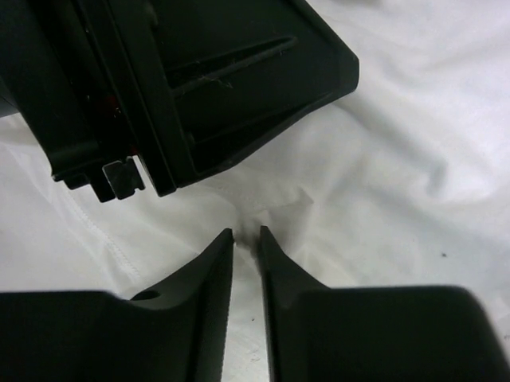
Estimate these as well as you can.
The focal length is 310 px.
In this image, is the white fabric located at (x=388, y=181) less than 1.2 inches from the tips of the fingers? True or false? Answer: False.
